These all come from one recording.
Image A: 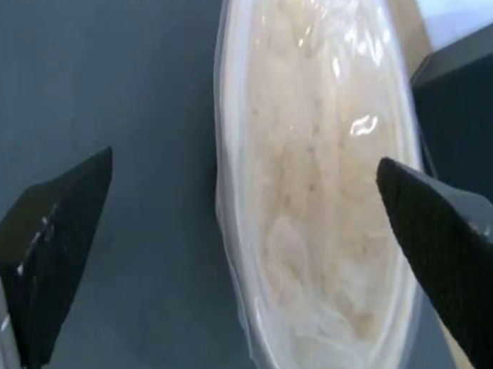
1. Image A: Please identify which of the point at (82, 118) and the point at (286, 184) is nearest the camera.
point at (82, 118)
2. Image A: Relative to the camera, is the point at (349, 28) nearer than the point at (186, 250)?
No.
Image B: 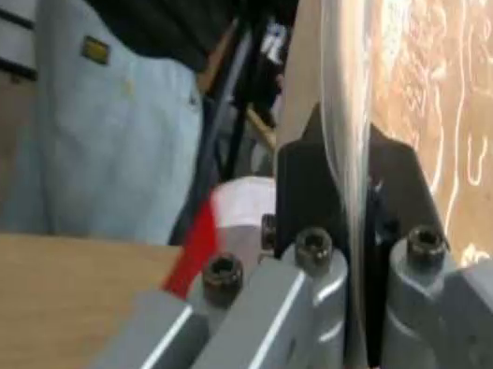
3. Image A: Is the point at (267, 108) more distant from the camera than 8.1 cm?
Yes.
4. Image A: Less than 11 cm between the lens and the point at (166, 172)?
No.
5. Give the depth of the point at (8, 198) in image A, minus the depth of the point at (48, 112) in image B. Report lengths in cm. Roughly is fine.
-79
